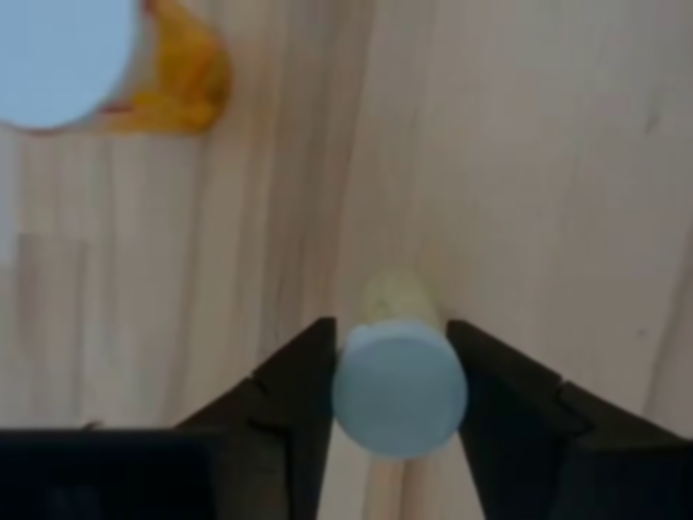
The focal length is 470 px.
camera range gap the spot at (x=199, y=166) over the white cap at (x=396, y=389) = 0.07 meters.
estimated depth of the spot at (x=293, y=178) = 0.16 meters.
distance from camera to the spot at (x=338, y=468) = 0.17 meters.
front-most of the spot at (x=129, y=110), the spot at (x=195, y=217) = The spot at (x=129, y=110).
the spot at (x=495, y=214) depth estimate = 0.15 meters.
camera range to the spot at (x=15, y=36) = 0.09 meters.
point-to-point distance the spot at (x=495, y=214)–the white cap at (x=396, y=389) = 0.09 meters.
